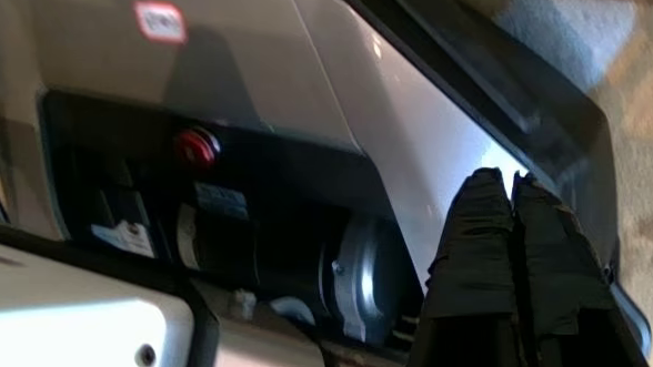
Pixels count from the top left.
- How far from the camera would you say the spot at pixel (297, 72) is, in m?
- 0.405 metres
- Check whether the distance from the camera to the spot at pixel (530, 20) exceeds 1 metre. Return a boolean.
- False
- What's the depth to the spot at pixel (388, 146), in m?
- 0.403 metres
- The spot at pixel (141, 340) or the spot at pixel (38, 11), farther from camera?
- The spot at pixel (38, 11)
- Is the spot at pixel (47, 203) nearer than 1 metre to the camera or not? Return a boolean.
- True
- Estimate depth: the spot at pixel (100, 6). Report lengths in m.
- 0.452 metres
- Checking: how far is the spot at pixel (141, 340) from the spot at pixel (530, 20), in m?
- 0.410 metres
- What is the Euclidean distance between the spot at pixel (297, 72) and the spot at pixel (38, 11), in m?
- 0.182 metres
